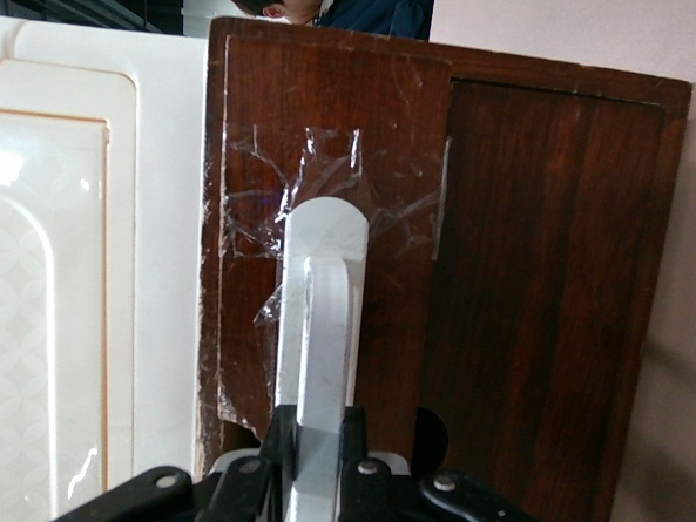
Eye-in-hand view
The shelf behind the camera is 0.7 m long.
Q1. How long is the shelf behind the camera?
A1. The shelf behind the camera is 0.7 m long.

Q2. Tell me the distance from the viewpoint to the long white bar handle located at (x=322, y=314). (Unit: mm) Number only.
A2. 133

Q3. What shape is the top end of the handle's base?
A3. Rounded, like a half circle

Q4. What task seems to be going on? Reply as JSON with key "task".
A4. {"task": "gripping the handle on the wooden cabinet"}

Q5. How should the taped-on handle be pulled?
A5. Gently, so the tape doesn't peel off

